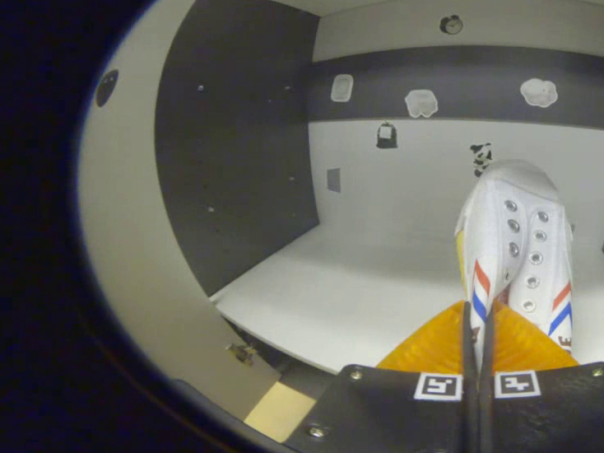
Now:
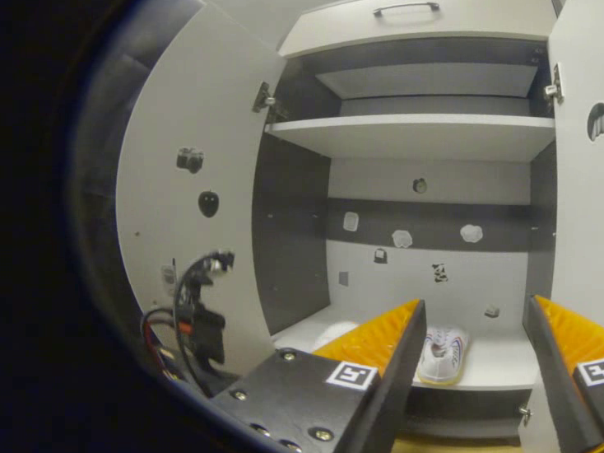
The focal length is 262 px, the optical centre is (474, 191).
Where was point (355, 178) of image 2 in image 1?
[351, 30]
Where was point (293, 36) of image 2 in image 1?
out of view
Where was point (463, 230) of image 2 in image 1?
[525, 87]
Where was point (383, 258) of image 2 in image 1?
[390, 139]
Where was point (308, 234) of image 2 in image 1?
[282, 119]
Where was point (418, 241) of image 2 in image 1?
[448, 106]
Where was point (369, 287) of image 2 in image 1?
[372, 188]
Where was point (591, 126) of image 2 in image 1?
out of view
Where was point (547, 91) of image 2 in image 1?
out of view
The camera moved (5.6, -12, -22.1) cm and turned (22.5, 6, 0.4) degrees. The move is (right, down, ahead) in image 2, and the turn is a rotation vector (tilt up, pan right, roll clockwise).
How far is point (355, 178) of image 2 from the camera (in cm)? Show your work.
In image 1: (351, 30)
Lens distortion: too large to triangulate
Depth: about 60.0 cm
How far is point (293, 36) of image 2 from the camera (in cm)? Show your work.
In image 1: out of view, so can't triangulate
Depth: about 33.6 cm
